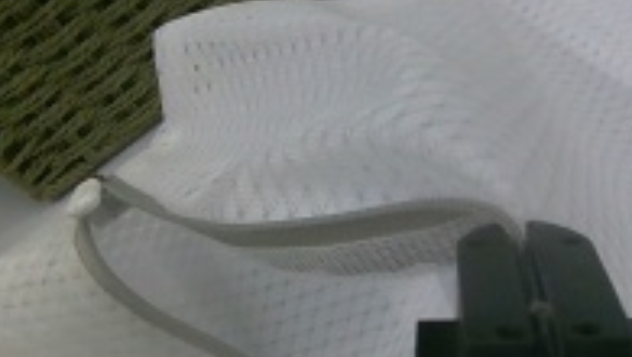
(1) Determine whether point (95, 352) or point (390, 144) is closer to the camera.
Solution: Point (390, 144) is nearer the lens.
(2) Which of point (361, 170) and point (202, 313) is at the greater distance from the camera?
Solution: It would be point (202, 313).
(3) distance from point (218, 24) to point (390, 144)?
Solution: Roughly 7.1 cm in a straight line.
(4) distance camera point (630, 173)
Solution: Around 23.5 cm.
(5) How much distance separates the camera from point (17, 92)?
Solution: It's about 33.0 cm away.
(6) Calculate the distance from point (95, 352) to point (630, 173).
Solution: It comes to 18.5 cm.
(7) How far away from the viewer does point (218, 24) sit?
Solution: The camera is 22.7 cm from point (218, 24).
